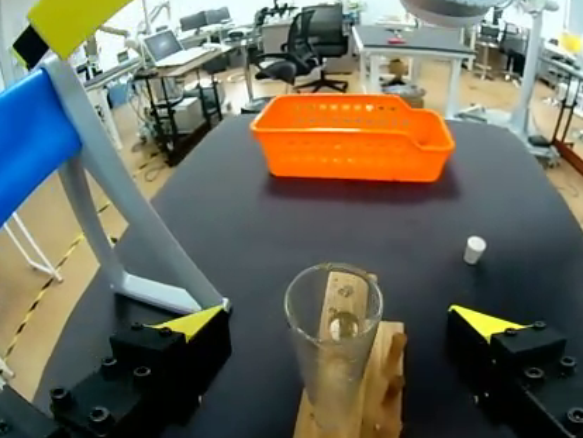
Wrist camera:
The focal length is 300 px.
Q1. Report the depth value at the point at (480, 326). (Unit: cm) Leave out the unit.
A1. 7.8

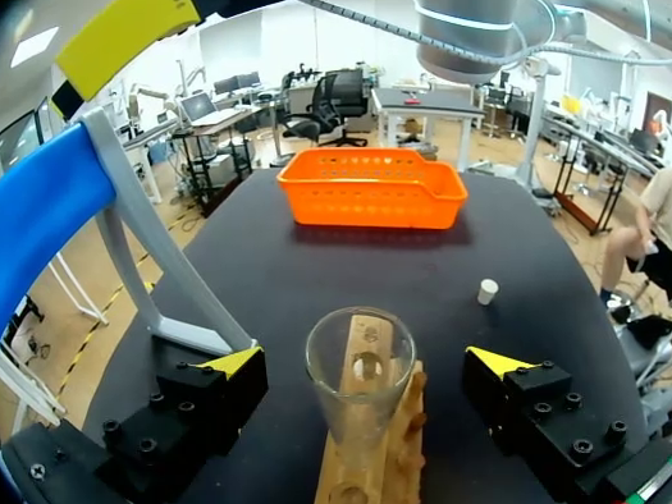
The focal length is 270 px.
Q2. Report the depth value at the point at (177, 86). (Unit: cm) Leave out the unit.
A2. 230.2

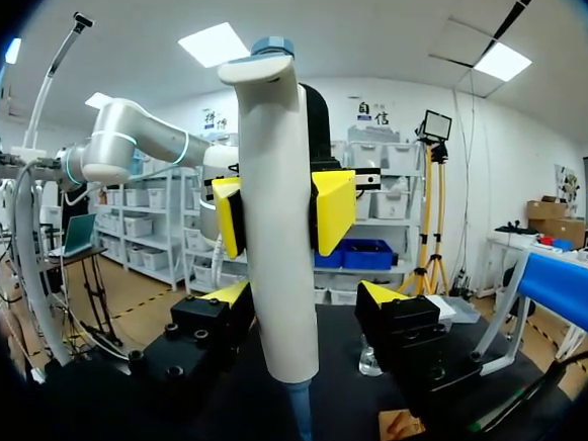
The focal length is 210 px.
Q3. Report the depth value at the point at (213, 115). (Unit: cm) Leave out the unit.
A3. 251.5

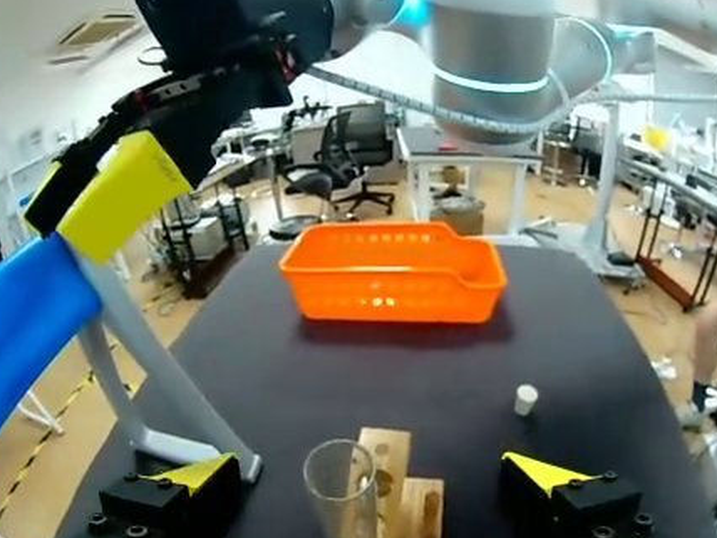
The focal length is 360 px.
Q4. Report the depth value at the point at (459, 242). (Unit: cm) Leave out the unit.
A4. 54.4

